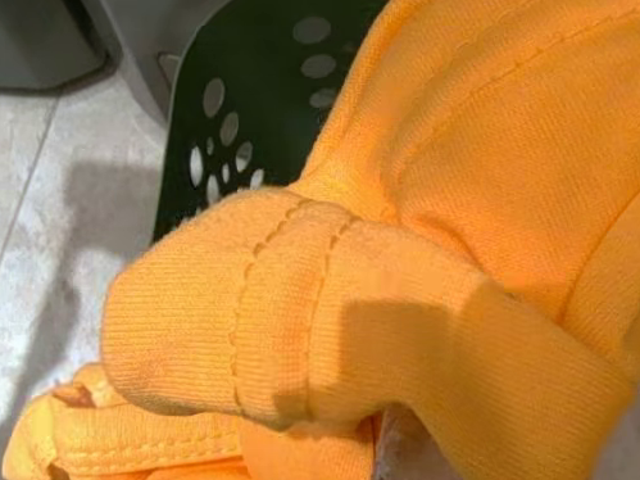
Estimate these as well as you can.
What's the distance to point (73,211) from the camera position in inches? No need to be exact. Answer in JSON.
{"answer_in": 29}
Can you tell how much farther the camera is from point (86,234) than from point (189,54) in inches? No need to be exact. Answer in JSON.
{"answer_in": 12}
distance from camera to point (271,139) in inches? No need to be exact. Answer in JSON.
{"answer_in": 20}
Depth of the green perforated laundry basket near (263,80) from the viewer in inches? No need to be exact. Answer in JSON.
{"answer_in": 19}
How distant is point (73,211) from the green perforated laundry basket near (263,80) in inches? No need to be exact. Answer in JSON.
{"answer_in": 13}
